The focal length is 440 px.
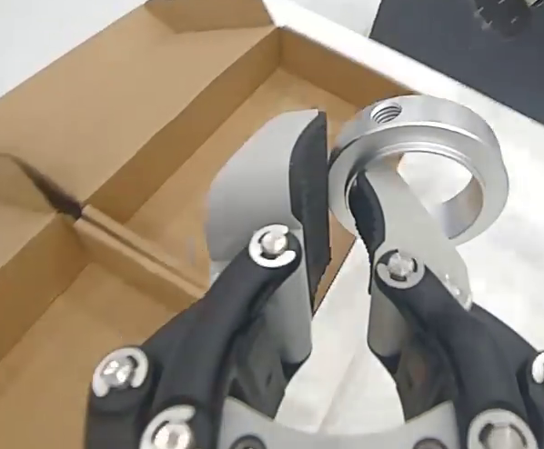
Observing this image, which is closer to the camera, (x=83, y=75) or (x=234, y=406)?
(x=234, y=406)

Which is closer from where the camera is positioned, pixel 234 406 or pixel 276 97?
pixel 234 406

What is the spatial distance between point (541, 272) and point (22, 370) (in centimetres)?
51.0

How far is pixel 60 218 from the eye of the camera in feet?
1.28

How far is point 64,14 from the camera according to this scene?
1.57 metres

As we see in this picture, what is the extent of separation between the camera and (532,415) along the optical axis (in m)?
0.07

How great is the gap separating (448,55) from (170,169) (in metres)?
1.08

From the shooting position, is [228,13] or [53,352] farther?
[228,13]

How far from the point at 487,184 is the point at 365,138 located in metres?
0.04

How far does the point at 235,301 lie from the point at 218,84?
0.43 metres

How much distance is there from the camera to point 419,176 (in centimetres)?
51.0

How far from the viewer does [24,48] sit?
1.48 m

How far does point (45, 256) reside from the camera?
393mm

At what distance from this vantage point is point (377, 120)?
4.67 inches

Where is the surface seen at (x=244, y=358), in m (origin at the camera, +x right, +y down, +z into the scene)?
(-0.005, 0.023, 0.082)

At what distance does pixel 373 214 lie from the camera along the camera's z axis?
0.11 meters

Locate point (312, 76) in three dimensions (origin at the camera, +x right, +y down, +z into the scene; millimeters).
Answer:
(51, -193, 553)
